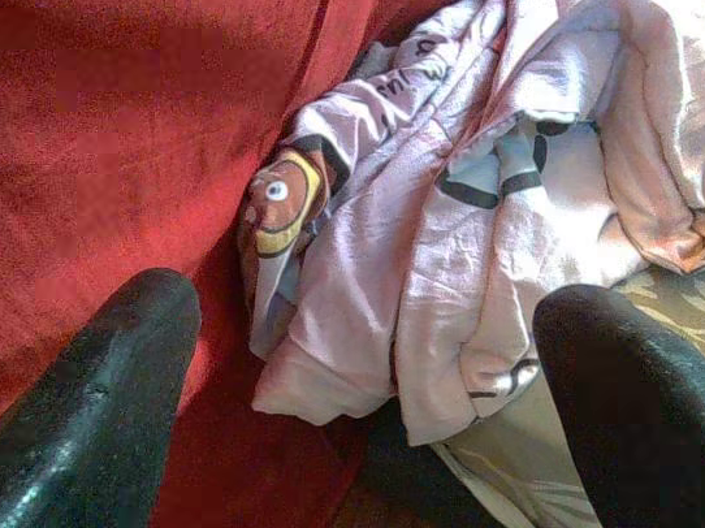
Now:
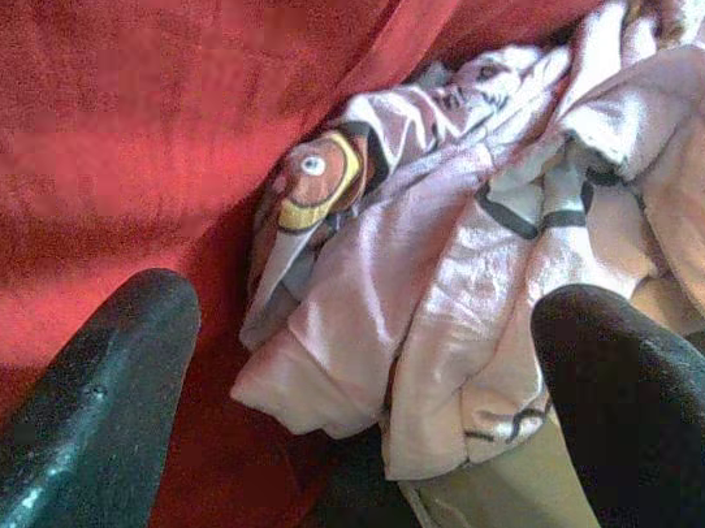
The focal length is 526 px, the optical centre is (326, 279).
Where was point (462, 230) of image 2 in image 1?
[429, 216]
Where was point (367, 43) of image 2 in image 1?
[297, 81]
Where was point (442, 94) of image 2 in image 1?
[386, 80]
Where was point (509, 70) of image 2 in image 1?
[445, 40]
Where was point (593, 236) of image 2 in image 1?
[551, 187]
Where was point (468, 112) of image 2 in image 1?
[414, 93]
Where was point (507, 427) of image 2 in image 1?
[506, 381]
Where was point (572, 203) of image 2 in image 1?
[526, 166]
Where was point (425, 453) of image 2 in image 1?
[438, 418]
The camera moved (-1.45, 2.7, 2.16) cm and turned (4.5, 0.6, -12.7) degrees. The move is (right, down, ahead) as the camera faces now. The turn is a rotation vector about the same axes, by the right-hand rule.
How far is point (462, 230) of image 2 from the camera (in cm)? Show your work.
Match in image 1: (429, 216)
Lens distortion: small
With the camera's turn undone = (429, 216) rotated by (-4.5, -0.6, 12.7) degrees = (430, 281)
Parallax in y = 281 - 230 = 51 px
Pixels from centre = 281 - 279 = 2 px
Depth = (focal length · move down - pixels from centre · move ahead) / parallax = (526 · 2.7 - 2 · 2.16) / 51 = (1420.2 - 4.32) / 51 = 1415.88 / 51 = 27.8 cm
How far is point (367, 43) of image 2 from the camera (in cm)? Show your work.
Match in image 1: (297, 81)
Lens distortion: small
With the camera's turn undone = (297, 81) rotated by (-4.5, -0.6, 12.7) degrees = (331, 124)
Parallax in y = 124 - 43 = 81 px
Pixels from centre = 124 - 279 = -155 px
Depth = (focal length · move down - pixels from centre · move ahead) / parallax = (526 · 2.7 - (-155) · 2.16) / 81 = (1420.2 - (-334.8)) / 81 = 1755 / 81 = 21.7 cm
